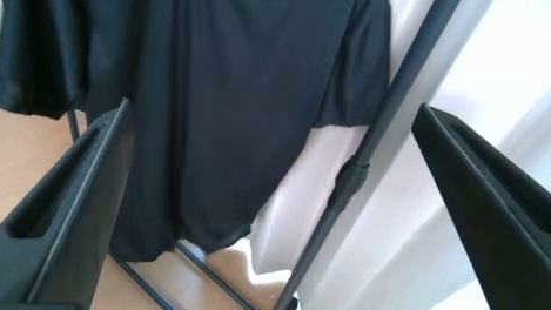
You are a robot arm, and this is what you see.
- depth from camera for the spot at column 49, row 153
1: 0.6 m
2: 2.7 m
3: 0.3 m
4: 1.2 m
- 4
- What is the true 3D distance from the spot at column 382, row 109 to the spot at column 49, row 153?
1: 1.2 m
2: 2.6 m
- 1
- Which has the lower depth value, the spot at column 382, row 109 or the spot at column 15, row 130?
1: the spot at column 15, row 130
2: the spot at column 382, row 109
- 2
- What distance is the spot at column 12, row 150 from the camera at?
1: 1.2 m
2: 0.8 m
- 1
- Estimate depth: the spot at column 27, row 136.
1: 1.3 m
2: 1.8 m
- 1
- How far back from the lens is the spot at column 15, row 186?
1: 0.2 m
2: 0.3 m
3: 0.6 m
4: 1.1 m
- 4
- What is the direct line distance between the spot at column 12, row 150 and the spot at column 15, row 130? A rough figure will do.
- 0.1 m
